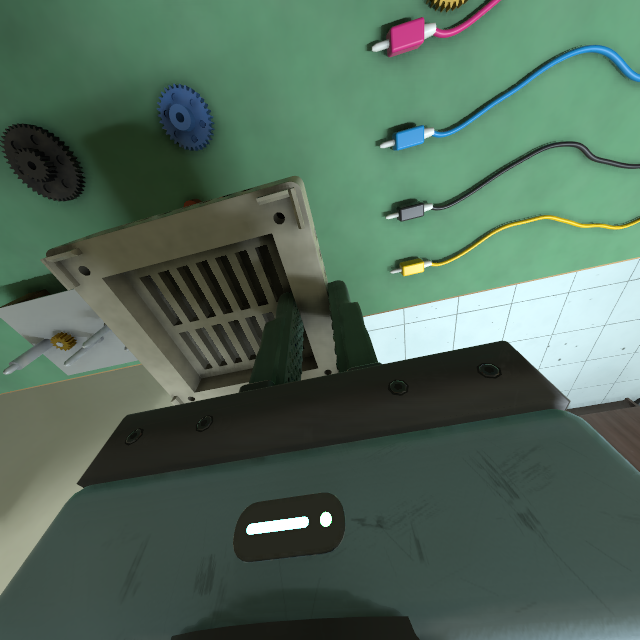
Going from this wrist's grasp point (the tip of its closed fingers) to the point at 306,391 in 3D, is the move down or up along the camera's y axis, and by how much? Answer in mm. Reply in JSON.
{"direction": "down", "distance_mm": 31}

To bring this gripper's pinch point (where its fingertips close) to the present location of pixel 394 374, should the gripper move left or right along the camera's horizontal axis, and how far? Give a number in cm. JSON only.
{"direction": "right", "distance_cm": 2.2}

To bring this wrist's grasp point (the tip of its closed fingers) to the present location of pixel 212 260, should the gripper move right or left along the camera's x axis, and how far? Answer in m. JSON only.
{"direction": "left", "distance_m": 0.058}

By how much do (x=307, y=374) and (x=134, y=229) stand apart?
0.415ft

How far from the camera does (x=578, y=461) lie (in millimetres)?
38

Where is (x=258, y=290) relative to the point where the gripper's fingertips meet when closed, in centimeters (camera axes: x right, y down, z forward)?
(-3.6, -0.7, 0.4)

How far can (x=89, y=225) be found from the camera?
0.807 ft

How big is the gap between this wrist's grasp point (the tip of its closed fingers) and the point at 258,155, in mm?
159

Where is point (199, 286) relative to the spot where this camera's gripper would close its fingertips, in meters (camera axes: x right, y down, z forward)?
(-0.070, -0.008, -0.005)

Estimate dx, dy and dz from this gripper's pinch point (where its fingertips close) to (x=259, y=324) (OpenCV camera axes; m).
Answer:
(-0.038, 0.015, 0.012)

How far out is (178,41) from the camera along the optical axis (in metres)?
0.179

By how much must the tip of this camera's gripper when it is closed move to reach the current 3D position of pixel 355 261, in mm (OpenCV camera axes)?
(43, -54, 124)

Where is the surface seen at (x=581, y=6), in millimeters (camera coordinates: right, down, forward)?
(188, -226, 175)

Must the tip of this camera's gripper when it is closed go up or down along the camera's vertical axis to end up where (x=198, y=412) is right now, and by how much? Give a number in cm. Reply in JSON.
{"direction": "down", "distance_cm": 3.8}

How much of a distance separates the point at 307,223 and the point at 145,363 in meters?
0.141

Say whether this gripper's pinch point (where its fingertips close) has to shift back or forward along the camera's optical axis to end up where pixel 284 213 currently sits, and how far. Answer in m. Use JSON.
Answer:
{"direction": "back", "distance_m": 0.039}

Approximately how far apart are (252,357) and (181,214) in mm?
106

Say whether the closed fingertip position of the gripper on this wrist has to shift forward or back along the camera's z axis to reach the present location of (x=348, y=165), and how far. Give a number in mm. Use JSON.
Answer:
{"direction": "forward", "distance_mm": 72}

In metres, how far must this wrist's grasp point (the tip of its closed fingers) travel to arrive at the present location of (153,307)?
0.102

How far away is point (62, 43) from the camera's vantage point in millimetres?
177
